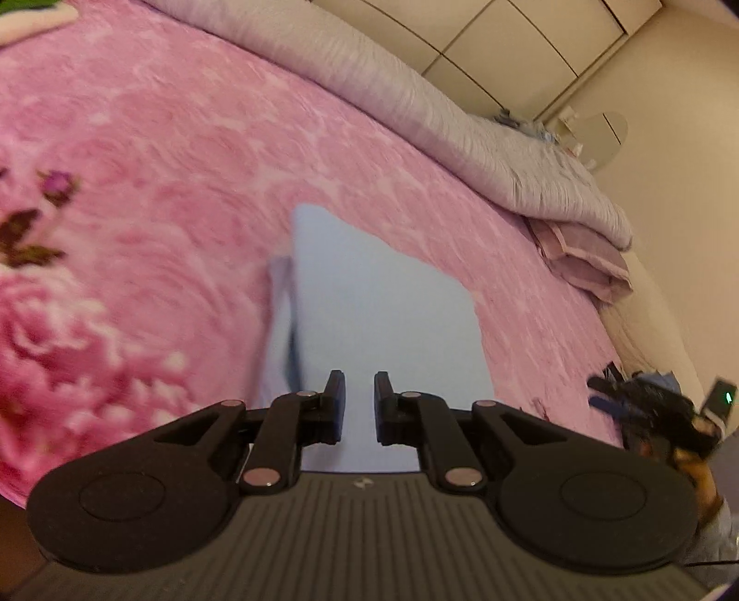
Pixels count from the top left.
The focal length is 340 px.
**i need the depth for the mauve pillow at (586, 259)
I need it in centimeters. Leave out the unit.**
96.4

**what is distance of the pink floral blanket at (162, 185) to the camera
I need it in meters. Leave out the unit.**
0.266

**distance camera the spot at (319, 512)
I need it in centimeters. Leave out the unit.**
5.2

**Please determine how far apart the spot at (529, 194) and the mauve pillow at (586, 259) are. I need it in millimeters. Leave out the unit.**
309

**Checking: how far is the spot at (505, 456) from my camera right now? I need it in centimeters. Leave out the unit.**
6.8

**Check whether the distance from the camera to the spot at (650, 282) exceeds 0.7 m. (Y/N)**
Y.

